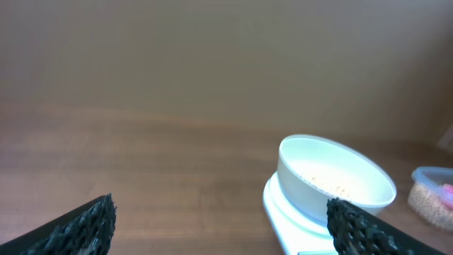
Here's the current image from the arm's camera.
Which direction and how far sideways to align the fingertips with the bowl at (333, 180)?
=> Lining my fingers up with the bowl at (333, 180) takes a sideways move of 18.8 cm right.
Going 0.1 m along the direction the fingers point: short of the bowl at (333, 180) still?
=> Yes.
